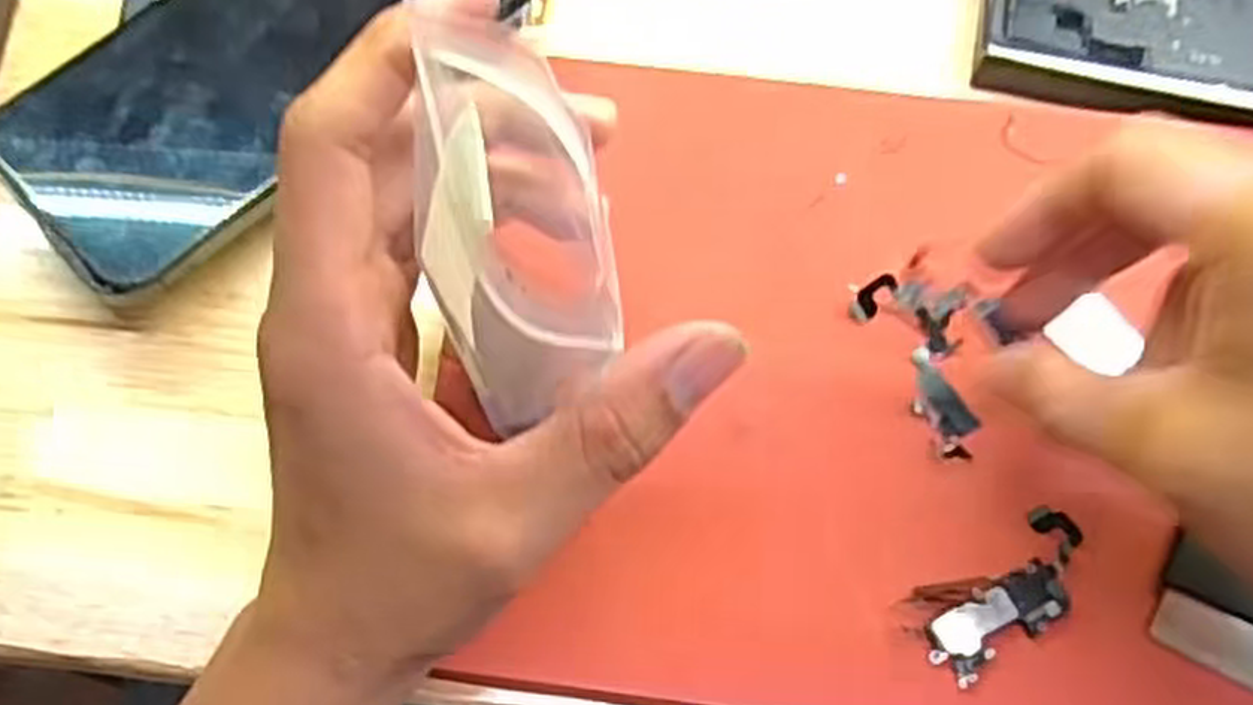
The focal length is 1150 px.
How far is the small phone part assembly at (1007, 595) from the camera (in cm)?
30.4
